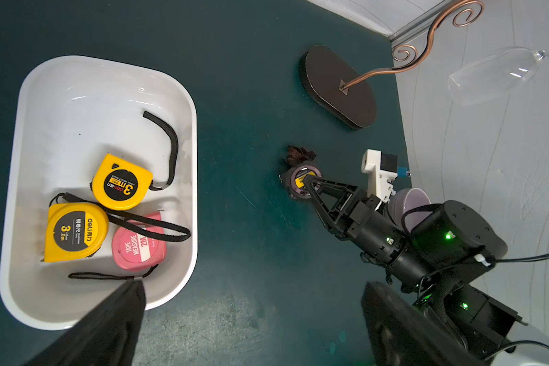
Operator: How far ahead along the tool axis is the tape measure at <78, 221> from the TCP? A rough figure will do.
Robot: roughly 13 centimetres
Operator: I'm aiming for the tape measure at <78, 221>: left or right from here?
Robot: left
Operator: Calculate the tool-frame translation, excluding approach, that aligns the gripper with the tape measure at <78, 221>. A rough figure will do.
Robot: left by 19 centimetres; down by 7 centimetres
